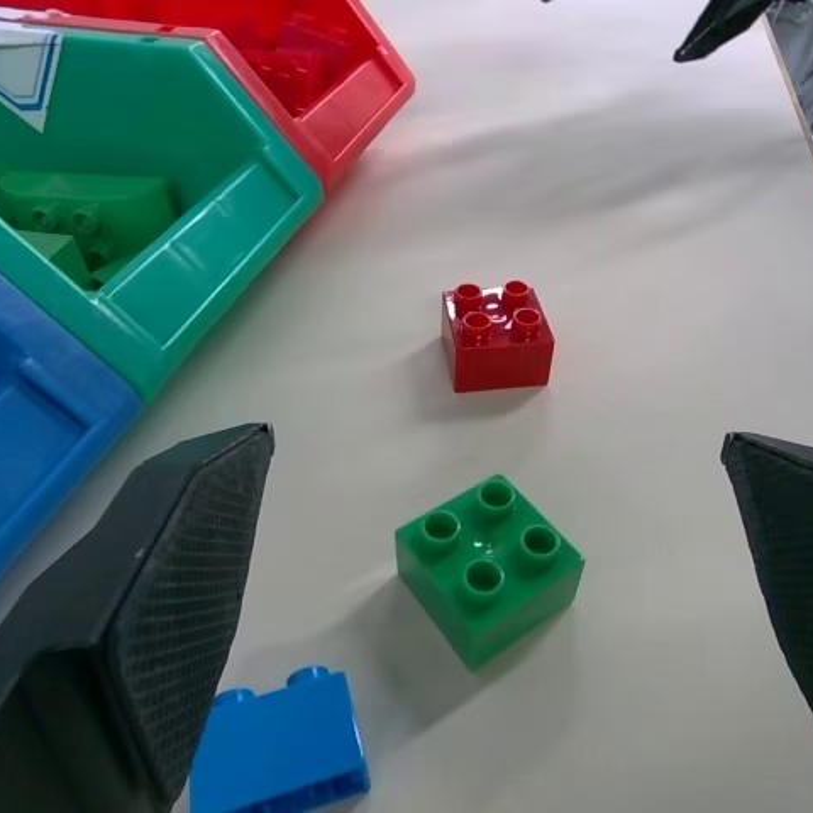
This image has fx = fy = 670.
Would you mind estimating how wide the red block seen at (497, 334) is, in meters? 0.033 m.
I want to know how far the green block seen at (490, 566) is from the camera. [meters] 0.145 m.
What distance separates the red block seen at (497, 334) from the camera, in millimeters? 212 mm.
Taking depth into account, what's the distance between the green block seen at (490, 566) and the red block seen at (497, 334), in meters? 0.089 m.
